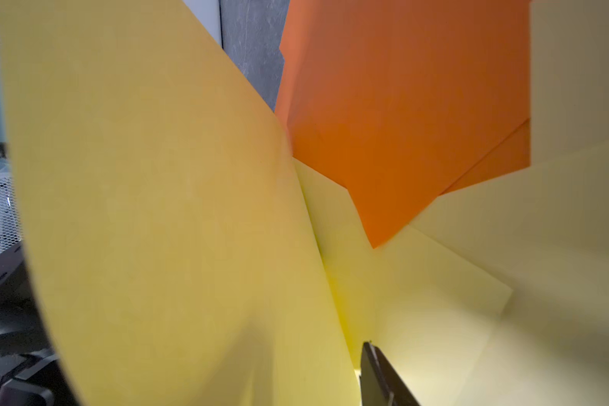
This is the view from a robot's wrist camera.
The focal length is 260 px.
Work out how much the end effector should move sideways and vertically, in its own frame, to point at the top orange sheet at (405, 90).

Right 5.0 centimeters, up 8.6 centimeters

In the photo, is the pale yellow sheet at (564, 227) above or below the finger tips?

Above

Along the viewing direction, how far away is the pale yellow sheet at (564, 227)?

7.7 centimeters

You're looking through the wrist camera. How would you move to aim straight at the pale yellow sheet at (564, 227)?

Right 8.0 centimeters, up 5.3 centimeters

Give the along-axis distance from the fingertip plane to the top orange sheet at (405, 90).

7.2 centimeters

